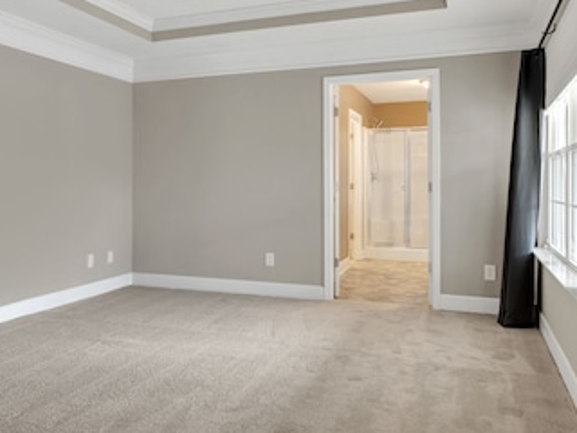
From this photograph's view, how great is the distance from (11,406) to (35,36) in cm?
308

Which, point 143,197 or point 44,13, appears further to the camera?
point 143,197

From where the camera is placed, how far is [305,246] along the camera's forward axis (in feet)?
16.6

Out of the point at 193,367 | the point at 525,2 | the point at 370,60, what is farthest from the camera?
the point at 370,60

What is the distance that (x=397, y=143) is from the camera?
8.03 meters

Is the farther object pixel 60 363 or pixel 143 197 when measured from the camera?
pixel 143 197

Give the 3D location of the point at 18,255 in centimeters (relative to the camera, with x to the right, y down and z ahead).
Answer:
(-222, 32, 422)

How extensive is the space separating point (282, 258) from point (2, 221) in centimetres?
247

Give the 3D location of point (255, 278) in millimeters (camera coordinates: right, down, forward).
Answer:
(-344, 616, 5231)

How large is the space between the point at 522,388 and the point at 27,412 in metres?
2.51

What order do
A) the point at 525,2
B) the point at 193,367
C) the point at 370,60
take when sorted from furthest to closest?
the point at 370,60, the point at 525,2, the point at 193,367

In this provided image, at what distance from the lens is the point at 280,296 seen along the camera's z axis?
5.11 metres

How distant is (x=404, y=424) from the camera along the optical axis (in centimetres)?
241

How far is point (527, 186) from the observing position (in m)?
3.98

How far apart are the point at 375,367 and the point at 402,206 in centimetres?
505

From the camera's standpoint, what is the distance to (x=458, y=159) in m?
4.61

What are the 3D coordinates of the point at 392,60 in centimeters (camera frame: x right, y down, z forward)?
(91, -139, 475)

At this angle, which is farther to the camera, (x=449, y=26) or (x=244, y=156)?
(x=244, y=156)

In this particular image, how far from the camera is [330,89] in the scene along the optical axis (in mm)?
4951

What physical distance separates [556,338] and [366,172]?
16.0ft

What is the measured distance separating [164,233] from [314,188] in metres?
1.68

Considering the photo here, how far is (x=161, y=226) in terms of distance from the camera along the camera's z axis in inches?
217

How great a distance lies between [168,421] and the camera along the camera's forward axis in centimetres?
242
